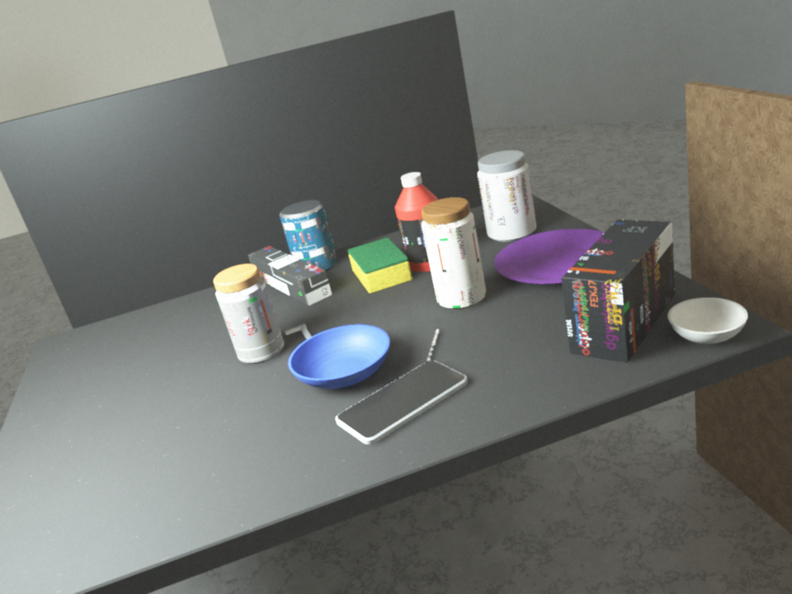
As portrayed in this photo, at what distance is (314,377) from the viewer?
89.5cm

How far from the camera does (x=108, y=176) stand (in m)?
1.398

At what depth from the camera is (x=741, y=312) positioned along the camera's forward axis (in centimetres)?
79.6

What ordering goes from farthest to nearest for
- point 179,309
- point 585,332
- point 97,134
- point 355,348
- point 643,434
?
point 643,434 > point 97,134 > point 179,309 > point 355,348 > point 585,332

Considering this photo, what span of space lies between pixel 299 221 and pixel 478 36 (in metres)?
4.035

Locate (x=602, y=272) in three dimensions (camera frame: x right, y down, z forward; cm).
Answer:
(22.5, -2.6, 78.1)

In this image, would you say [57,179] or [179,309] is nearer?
[179,309]

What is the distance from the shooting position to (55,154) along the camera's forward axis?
1358 mm

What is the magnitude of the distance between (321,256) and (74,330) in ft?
1.428

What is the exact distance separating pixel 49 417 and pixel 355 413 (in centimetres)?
44.6

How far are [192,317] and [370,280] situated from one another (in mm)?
303

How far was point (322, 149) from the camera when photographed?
149.7 centimetres

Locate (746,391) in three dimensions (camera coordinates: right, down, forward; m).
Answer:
(0.731, 0.197, 1.497)

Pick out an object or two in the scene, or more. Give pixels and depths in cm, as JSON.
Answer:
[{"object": "bowl", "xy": [707, 319], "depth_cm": 82.8}, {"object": "bottle", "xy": [413, 220], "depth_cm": 109.1}]

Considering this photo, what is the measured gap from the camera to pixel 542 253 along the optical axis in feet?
3.568

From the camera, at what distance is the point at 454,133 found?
5.132ft

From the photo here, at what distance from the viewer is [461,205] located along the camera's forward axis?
0.944m

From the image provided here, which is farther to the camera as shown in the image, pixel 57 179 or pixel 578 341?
pixel 57 179
